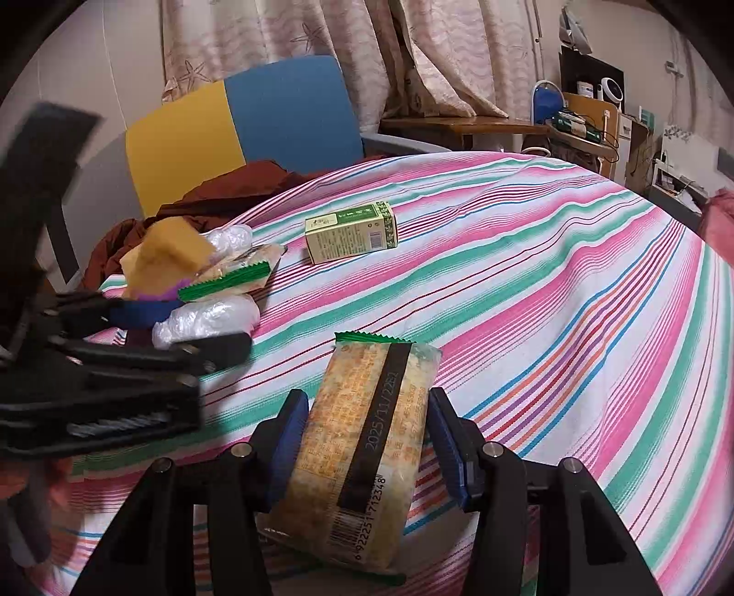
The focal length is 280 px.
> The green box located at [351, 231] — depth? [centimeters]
21.1 cm
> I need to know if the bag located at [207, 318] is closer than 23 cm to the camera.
Yes
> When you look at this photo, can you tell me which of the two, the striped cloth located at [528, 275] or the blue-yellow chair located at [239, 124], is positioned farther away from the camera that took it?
The blue-yellow chair
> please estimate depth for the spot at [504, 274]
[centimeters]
18.1 cm
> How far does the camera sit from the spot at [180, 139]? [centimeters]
59.4 cm
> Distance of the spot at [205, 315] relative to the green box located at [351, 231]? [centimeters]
12.4 cm
